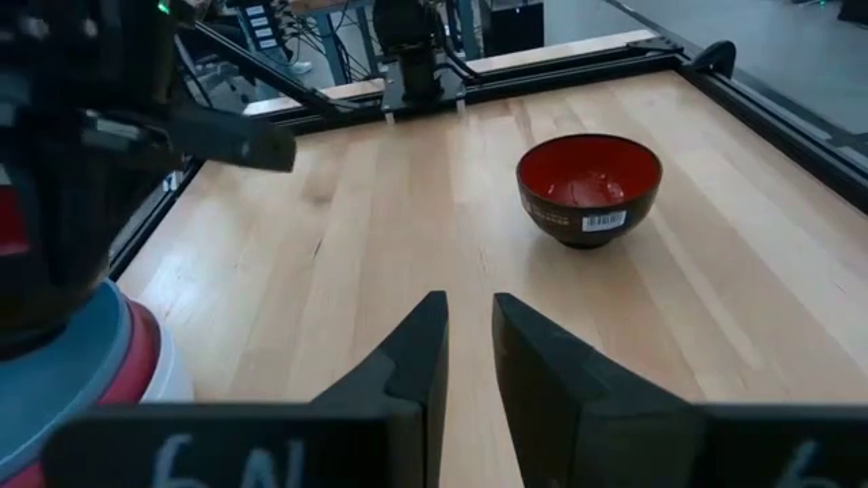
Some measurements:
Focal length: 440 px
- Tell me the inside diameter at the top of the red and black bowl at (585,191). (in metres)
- 0.110 m
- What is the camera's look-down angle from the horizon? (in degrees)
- 39 deg
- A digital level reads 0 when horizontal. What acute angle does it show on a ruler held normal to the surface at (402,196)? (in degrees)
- 90 deg
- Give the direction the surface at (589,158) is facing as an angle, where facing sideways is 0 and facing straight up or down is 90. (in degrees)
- 34 deg
